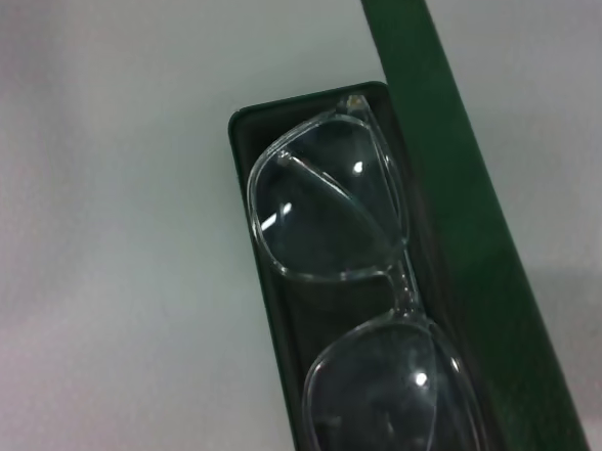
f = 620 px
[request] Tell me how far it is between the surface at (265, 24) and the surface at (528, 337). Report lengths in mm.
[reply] 175 mm.
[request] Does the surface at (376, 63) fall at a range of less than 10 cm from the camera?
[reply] No.
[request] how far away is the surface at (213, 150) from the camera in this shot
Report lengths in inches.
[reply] 9.5 in.
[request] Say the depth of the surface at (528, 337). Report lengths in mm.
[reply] 139 mm.
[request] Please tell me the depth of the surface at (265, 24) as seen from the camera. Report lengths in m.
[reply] 0.259 m.
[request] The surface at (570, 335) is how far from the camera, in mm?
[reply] 213 mm.
